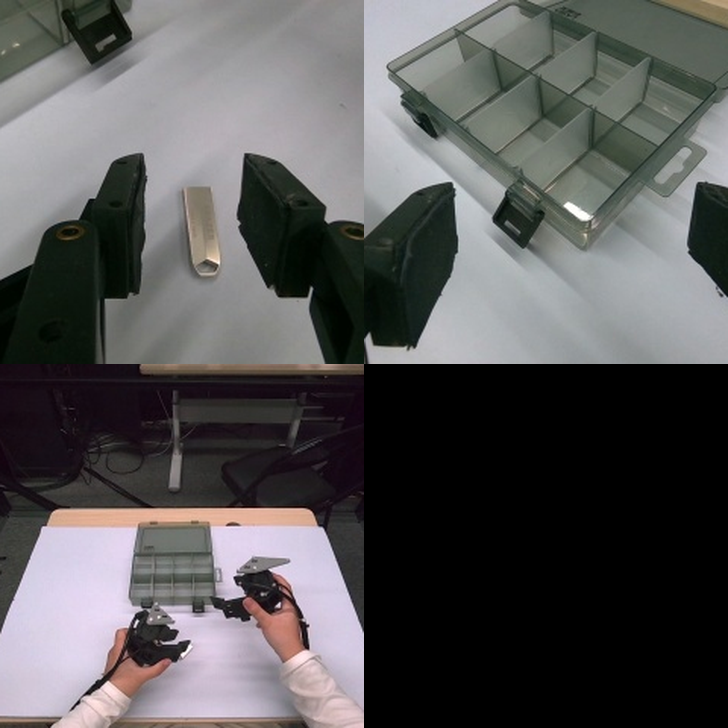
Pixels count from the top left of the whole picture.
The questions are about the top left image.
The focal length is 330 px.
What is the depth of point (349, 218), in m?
0.16
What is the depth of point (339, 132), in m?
0.18
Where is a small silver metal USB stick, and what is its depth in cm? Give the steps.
Pixel: (201, 231)
Opposite edges: (197, 187), (207, 276)
Span in the image = sqrt((207 - 197)^2 + (276 - 187)^2) = 90 px
True span: about 3.8 cm
Distance = focal length * true span / span in the image = 330 * 3.8 / 90 = 13.9 cm
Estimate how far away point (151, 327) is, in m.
0.12
